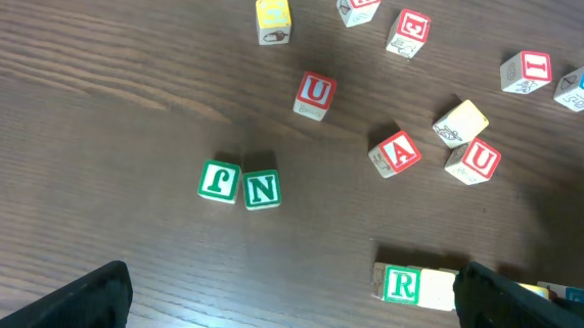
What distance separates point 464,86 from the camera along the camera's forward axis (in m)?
0.34

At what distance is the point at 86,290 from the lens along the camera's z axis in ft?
0.26

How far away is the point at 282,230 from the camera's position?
299 mm

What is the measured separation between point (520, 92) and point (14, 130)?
1.621 ft

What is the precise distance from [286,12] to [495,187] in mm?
263

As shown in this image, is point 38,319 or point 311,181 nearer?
point 38,319

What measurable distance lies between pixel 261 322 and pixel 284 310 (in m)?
0.02

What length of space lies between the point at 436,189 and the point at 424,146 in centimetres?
4.3

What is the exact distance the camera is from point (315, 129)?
320 mm

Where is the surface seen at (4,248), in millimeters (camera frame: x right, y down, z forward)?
(-241, 71, 273)

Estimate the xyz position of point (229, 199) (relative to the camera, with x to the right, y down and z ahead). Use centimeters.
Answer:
(-5.1, 2.9, 27.1)

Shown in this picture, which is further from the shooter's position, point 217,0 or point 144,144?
point 217,0

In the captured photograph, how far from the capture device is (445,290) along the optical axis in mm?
271

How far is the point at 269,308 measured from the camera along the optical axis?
0.28 meters

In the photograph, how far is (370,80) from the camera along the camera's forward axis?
13.25 inches

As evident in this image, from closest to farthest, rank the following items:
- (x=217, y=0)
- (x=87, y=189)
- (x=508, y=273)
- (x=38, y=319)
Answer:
(x=38, y=319) < (x=87, y=189) < (x=508, y=273) < (x=217, y=0)

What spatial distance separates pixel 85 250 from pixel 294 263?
7.05 inches

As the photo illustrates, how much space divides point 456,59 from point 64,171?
398mm

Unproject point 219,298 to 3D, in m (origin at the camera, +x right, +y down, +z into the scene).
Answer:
(-0.062, 0.115, 0.282)

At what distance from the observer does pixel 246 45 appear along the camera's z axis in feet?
1.09

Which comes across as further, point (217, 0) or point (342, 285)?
point (217, 0)

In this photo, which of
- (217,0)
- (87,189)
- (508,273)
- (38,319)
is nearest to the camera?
(38,319)

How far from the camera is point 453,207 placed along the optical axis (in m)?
0.32
